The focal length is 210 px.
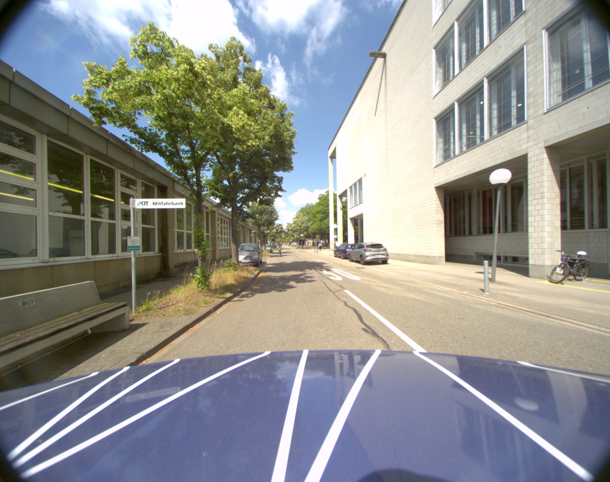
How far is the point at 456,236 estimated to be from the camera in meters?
16.8

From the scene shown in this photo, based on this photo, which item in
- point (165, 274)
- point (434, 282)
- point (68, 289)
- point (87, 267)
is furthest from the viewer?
point (165, 274)

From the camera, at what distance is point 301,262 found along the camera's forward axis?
61.4ft

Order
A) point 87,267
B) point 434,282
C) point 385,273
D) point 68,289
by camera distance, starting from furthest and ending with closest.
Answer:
1. point 385,273
2. point 434,282
3. point 87,267
4. point 68,289

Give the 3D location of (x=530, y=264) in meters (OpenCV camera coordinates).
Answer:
(8.37, 0.78, 8.01)

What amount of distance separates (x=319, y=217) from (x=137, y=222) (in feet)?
133

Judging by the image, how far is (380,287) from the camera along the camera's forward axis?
826 cm

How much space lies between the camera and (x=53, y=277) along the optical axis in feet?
17.4

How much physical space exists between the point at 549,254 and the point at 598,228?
192 inches

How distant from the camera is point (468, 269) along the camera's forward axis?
479 inches

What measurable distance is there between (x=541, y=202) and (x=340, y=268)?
963cm

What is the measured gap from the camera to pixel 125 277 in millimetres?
7717

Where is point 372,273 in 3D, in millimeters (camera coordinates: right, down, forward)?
(3788, 1719, 12243)

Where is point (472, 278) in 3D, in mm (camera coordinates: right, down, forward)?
(7275, 1532, 9393)

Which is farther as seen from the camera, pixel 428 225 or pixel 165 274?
pixel 428 225

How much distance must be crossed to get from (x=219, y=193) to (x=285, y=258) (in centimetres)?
1407

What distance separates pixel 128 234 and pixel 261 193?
5.88 metres

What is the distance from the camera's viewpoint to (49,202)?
30.4 feet

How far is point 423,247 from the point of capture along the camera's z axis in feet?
46.0

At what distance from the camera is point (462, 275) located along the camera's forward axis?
10.2 metres

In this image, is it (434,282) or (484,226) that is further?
(484,226)

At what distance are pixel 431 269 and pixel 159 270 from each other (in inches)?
568

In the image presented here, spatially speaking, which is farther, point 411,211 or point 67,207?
point 411,211
